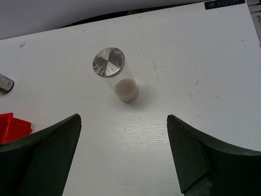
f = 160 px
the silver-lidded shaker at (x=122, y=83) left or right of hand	left
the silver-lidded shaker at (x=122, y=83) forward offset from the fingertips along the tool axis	17 cm
